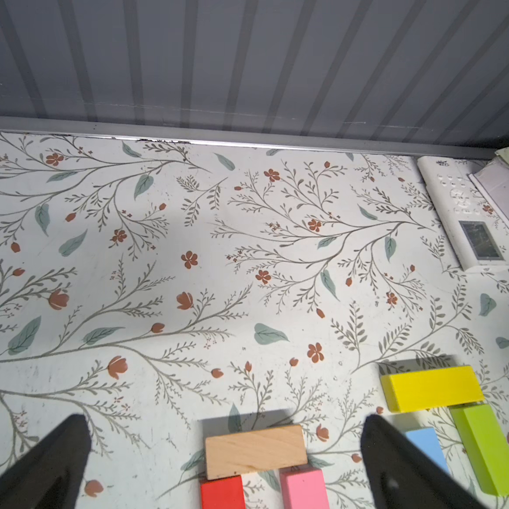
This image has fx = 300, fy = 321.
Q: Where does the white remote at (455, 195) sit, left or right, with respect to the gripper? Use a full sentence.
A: To center on the white remote at (455, 195), the arm must translate right.
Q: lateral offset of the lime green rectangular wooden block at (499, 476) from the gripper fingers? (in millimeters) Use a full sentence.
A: The lateral offset of the lime green rectangular wooden block at (499, 476) from the gripper fingertips is 224 mm to the right.
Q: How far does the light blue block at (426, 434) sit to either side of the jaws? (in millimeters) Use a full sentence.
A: The side offset from the fingertips to the light blue block at (426, 434) works out to 167 mm to the right.
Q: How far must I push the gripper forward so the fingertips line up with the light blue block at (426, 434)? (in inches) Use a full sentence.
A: Looking down the gripper's axis, the fingertips are behind the light blue block at (426, 434) by 3.7 in.
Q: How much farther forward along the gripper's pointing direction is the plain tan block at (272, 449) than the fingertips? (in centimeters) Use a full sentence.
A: To be level with the plain tan block at (272, 449), the gripper must still advance 7.3 cm.
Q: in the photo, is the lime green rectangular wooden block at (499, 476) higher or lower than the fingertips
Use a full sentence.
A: In the photo, the lime green rectangular wooden block at (499, 476) appears lower than the fingertips.
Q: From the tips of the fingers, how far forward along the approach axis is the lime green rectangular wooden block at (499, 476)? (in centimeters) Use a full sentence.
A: The remaining forward travel before the fingers are even with the lime green rectangular wooden block at (499, 476) is 7.6 cm.
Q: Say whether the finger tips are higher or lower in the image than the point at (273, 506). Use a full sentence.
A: The finger tips are higher in the image.
